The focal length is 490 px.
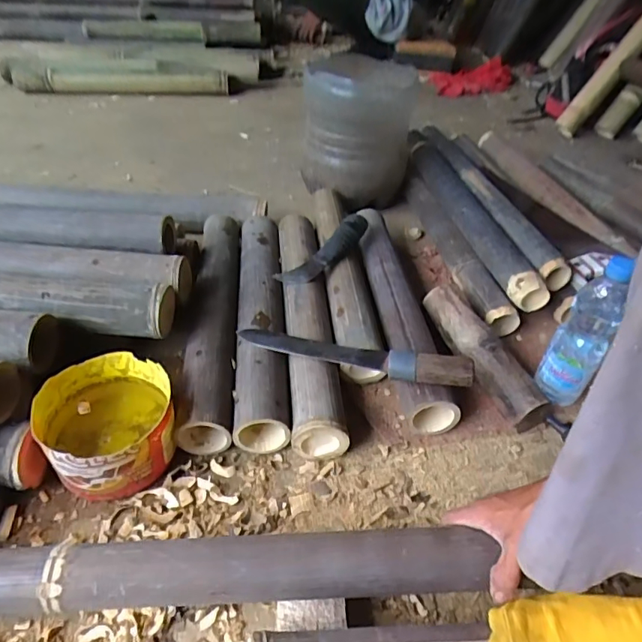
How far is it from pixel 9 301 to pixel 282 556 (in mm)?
482

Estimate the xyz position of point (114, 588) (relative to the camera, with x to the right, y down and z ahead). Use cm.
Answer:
(-18.7, 24.2, 44.1)

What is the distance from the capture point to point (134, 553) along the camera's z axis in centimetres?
45.9

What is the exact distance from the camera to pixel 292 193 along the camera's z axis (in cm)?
111.9

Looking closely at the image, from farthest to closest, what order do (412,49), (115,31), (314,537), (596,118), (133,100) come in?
(115,31) → (133,100) → (412,49) → (596,118) → (314,537)

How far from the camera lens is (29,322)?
0.588 meters

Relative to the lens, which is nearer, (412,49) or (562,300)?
(562,300)

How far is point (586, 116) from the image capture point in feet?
4.179

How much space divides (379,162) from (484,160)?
236 mm

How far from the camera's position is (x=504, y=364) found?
66.7 centimetres

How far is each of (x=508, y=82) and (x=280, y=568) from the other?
1.582m

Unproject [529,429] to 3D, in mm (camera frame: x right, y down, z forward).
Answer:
(285, 148, 666)

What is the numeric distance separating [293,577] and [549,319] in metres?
0.581

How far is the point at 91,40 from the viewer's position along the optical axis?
2.400 m

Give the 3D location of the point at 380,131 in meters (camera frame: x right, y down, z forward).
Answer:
(0.117, -0.372, 0.959)

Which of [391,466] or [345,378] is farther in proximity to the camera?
[345,378]

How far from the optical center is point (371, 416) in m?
0.672

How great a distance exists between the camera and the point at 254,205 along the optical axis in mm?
969

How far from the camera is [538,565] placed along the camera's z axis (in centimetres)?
30.5

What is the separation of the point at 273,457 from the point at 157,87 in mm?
1537

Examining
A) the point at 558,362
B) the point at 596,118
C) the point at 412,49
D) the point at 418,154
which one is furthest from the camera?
the point at 412,49

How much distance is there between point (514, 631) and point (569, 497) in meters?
0.205

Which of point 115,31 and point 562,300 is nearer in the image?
point 562,300
